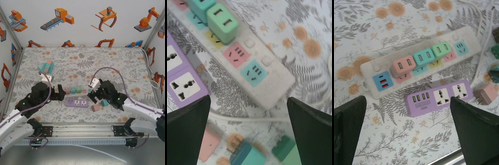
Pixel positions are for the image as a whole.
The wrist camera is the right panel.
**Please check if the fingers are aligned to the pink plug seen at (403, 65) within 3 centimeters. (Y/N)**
N

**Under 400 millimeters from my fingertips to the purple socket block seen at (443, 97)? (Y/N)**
Y

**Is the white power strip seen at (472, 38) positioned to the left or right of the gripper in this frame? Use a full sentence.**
To line up with the white power strip seen at (472, 38), the gripper must shift right.

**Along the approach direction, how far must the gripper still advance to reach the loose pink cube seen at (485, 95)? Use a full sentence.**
Along the gripper's pointing direction, the loose pink cube seen at (485, 95) lies ahead of the fingertips by 0.112 meters.

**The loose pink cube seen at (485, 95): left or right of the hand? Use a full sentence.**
In this image, the loose pink cube seen at (485, 95) sits on the gripper's right.

